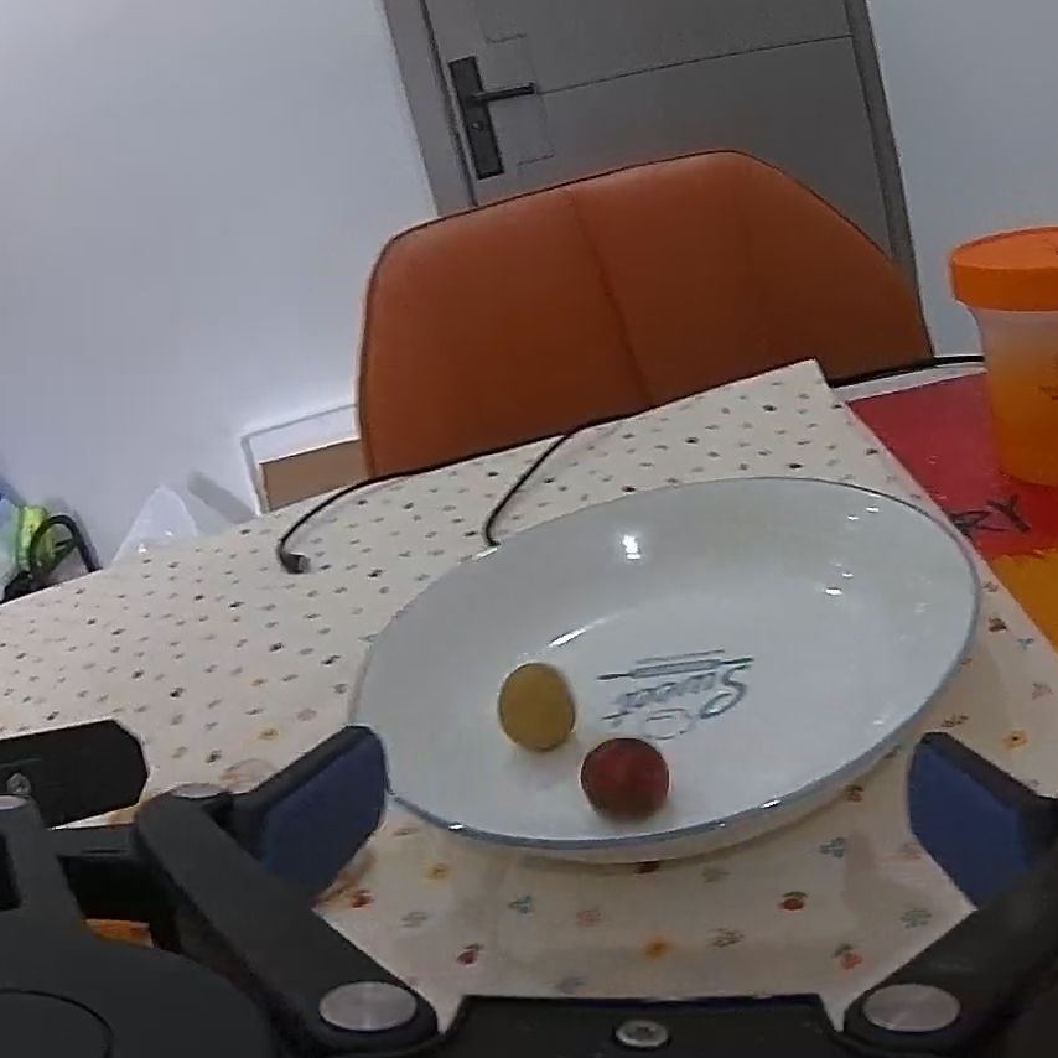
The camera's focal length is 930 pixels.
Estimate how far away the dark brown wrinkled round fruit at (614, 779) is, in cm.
27.5
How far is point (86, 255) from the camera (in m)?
1.632
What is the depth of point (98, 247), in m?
1.631
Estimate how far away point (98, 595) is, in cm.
56.6
